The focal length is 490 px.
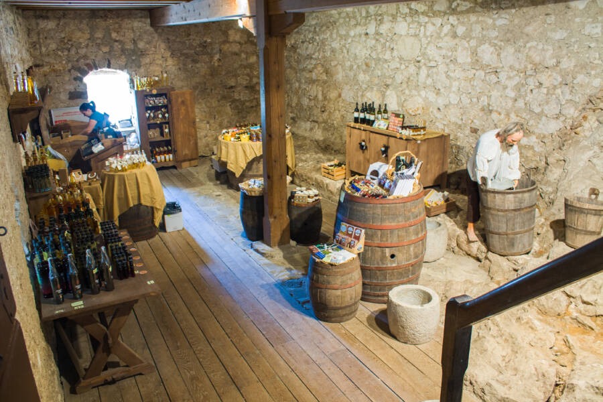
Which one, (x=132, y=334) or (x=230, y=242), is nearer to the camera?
(x=132, y=334)

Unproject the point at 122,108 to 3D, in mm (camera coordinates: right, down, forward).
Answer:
(-3942, -2026, 10875)

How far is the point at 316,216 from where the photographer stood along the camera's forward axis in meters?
6.13

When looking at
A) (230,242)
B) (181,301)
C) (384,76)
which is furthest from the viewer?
(384,76)

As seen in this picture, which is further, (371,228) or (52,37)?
(52,37)

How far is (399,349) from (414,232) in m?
1.09

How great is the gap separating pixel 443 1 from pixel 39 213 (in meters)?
5.53

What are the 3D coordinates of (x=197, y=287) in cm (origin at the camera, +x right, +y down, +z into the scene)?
(-112, 92, 530)

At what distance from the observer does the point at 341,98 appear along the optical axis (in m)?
8.91

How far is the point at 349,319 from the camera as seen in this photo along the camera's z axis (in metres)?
4.60

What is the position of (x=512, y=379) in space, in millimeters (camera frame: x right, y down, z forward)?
(1571, 1327, 3674)

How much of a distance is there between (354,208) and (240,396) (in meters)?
1.94

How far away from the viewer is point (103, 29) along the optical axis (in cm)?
907

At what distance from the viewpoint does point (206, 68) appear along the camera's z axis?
33.4 feet

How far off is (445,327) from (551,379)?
93.9 inches

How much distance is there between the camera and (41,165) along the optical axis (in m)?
5.06

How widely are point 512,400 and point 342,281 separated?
62.1 inches

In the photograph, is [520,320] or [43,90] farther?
[43,90]

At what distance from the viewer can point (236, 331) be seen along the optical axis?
4.50 meters

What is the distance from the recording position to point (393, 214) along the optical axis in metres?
4.56

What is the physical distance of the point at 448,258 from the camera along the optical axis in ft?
18.5

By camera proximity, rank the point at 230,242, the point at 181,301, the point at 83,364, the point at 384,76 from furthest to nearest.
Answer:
the point at 384,76 > the point at 230,242 > the point at 181,301 > the point at 83,364

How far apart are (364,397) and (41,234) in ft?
9.48
